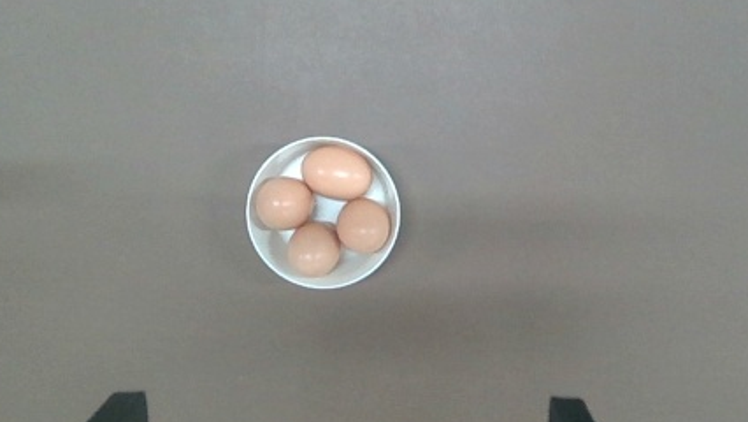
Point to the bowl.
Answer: column 323, row 211
